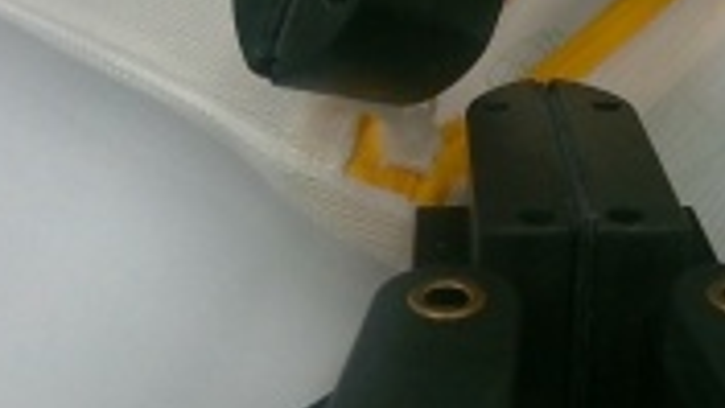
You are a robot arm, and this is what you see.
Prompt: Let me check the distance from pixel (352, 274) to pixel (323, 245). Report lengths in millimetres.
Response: Measured point to point, pixel (352, 274) and pixel (323, 245) are 7 millimeters apart.

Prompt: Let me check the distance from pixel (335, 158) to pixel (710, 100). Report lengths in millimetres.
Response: Measured point to point, pixel (335, 158) and pixel (710, 100) are 53 millimeters apart.

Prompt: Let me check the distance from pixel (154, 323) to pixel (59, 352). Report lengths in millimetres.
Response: Measured point to point, pixel (154, 323) and pixel (59, 352) are 13 millimeters apart.

